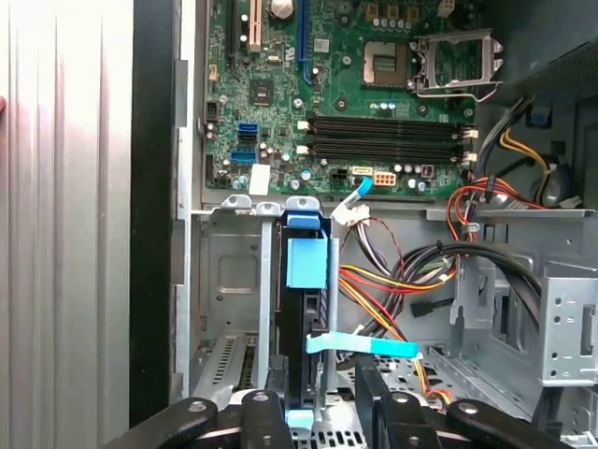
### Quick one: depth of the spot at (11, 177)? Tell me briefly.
Close to 0.333 m.

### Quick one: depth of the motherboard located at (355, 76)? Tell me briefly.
Close to 0.333 m.

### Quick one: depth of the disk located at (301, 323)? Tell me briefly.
Close to 0.201 m.

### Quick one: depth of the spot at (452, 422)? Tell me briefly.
Close to 0.105 m.

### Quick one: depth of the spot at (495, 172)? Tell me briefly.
Close to 0.356 m.

